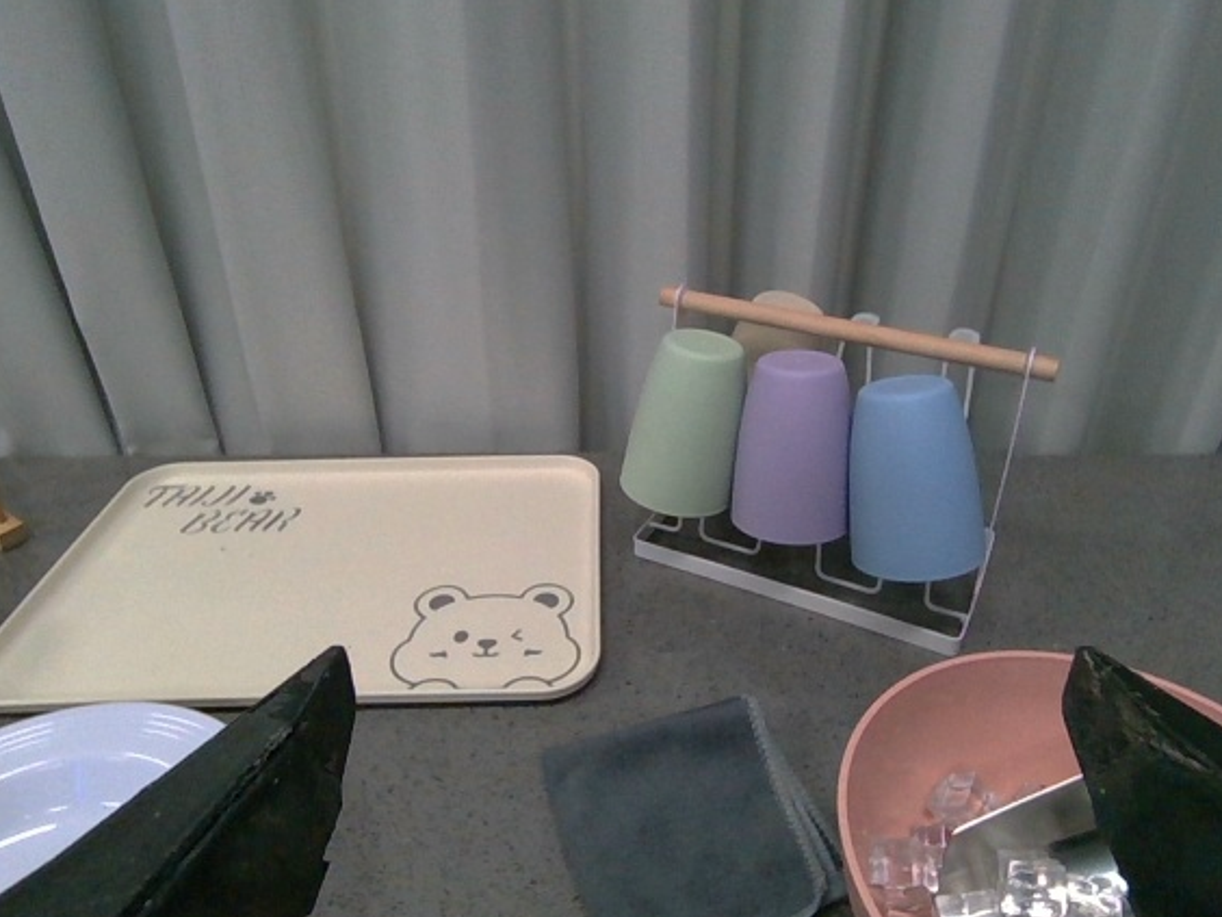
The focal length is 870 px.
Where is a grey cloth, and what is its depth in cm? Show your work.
Pixel: (698, 853)
Endpoints: (570, 869), (810, 803)
Span in pixels = √((810 - 570)² + (869 - 803)²) = 249 px
Actual span ≈ 12.2 cm
Depth = focal length × actual span / span in pixels = 870 × 12.2 / 249 = 42.6 cm
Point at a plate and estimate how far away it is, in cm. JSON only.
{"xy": [16, 794], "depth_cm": 41.9}
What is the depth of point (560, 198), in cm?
67.0
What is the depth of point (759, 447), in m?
0.537
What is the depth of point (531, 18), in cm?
59.9
